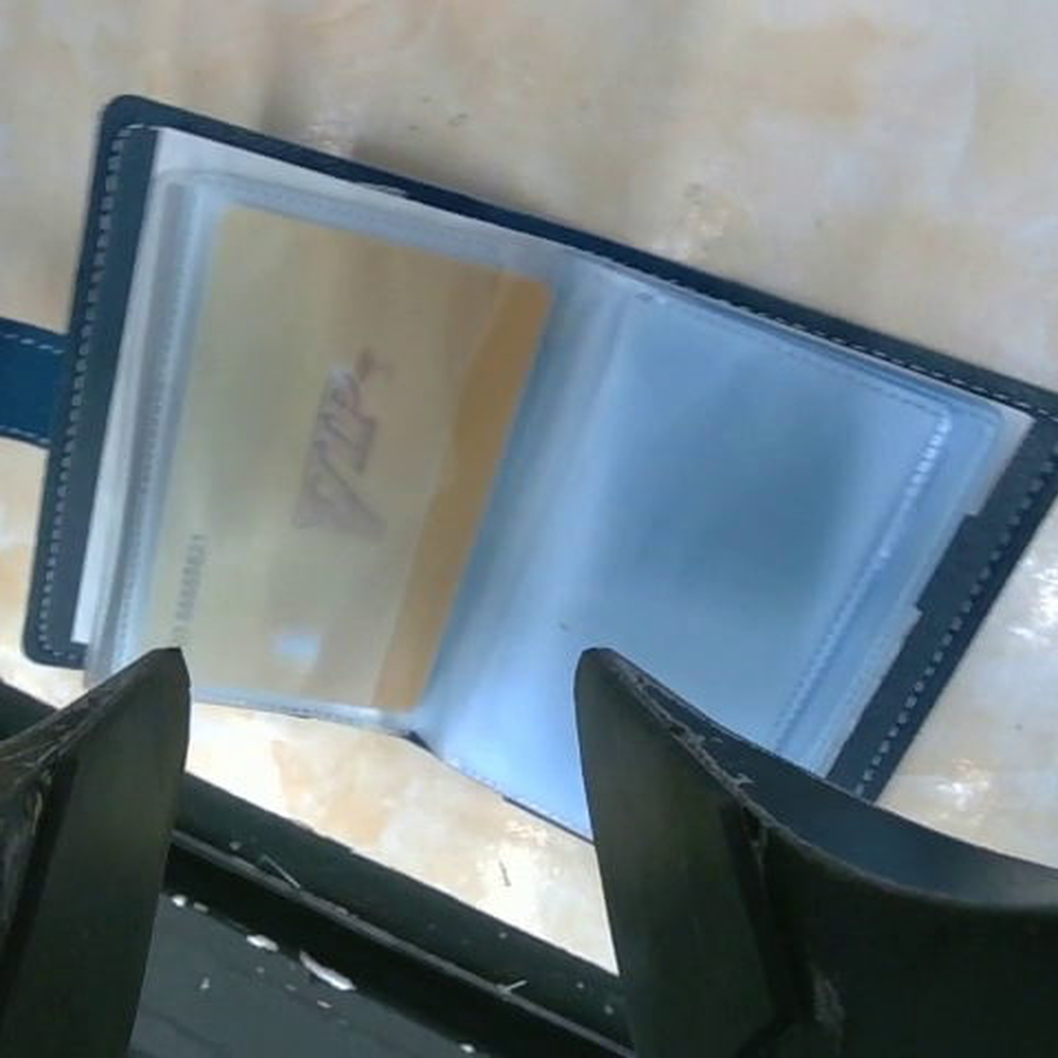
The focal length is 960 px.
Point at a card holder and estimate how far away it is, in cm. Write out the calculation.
Location: (455, 450)
Opposite edges: (69, 370), (960, 653)
Size in the image = √((960 − 69)² + (653 − 370)²) = 935 px
True size ≈ 14.8 cm
Depth = focal length × true size ÷ size in the image = 960 × 14.8 ÷ 935 = 15.2 cm
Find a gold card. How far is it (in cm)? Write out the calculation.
Location: (362, 336)
Opposite edges: (176, 432), (484, 509)
Size in the image = √((484 − 176)² + (509 − 432)²) = 317 px
True size ≈ 5.4 cm
Depth = focal length × true size ÷ size in the image = 960 × 5.4 ÷ 317 = 16.4 cm
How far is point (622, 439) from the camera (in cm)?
15.4
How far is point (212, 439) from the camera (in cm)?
16.0
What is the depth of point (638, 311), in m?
0.148
